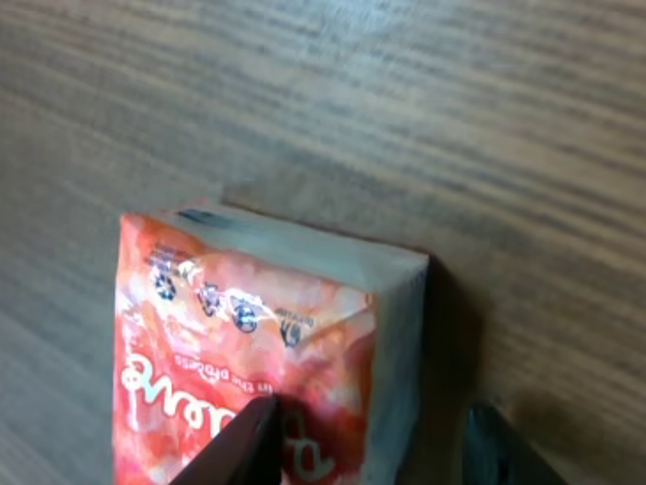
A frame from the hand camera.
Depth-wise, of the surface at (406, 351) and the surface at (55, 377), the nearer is the surface at (406, 351).
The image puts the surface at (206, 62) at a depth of 12.1 cm.
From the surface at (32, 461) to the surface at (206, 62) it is 13.8 cm.
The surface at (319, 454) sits 9.1 cm from the camera.
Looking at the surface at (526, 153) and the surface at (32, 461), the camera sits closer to the surface at (526, 153).
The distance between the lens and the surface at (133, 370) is 10.9 cm.
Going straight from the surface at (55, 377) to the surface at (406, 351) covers 11.7 cm.
